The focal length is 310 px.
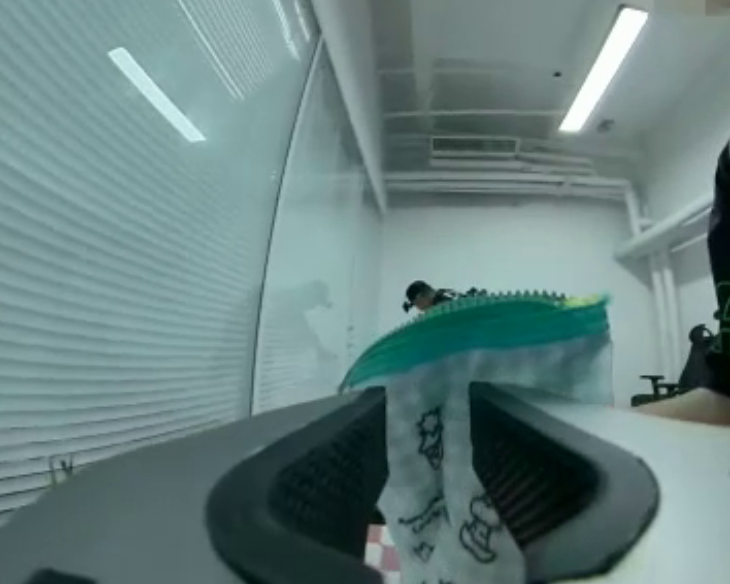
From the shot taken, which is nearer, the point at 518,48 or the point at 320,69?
the point at 320,69

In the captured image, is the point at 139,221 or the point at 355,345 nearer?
the point at 139,221

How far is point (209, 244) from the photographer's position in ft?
2.242

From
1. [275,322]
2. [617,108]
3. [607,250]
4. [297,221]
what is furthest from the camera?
[607,250]

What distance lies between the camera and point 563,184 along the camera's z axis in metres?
2.684

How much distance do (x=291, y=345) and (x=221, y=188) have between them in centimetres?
61.1

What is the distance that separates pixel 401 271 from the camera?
10.093 ft

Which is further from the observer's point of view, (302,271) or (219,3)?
(302,271)

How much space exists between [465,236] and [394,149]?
3.885 feet

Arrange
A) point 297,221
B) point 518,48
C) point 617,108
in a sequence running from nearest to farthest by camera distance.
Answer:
point 297,221 < point 518,48 < point 617,108

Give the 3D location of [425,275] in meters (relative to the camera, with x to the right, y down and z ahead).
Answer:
(0.595, -0.154, 3.037)

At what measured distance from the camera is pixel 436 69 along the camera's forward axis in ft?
6.934

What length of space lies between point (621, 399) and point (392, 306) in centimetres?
252.9

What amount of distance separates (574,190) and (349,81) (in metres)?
2.649

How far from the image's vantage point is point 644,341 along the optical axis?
2539 mm

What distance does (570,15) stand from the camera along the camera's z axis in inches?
53.49

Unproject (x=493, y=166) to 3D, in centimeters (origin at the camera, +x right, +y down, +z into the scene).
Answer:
(124.9, -121.3, 269.2)

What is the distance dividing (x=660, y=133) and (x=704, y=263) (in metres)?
1.421

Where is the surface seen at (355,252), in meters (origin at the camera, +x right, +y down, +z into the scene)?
(-0.063, -0.251, 2.027)

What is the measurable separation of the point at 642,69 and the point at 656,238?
63.09 inches

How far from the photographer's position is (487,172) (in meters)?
2.701

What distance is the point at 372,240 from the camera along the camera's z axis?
2599 mm

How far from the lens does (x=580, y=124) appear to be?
1.832 meters
